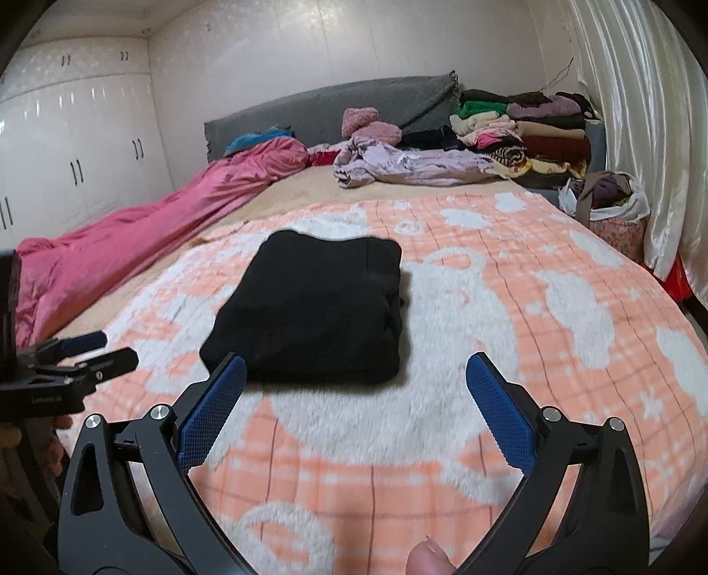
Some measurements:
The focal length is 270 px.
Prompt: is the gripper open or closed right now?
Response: open

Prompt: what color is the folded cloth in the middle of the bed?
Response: black

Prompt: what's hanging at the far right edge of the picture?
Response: it's a shiny, pale curtain.

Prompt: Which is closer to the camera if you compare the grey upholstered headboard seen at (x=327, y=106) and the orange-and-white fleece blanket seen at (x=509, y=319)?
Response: orange-and-white fleece blanket

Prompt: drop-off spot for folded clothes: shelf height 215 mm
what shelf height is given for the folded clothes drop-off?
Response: the shelf height given is 215 mm.

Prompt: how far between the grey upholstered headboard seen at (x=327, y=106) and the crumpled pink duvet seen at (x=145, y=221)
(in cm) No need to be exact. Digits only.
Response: 165

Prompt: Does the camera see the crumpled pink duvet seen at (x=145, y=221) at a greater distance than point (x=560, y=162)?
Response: nope

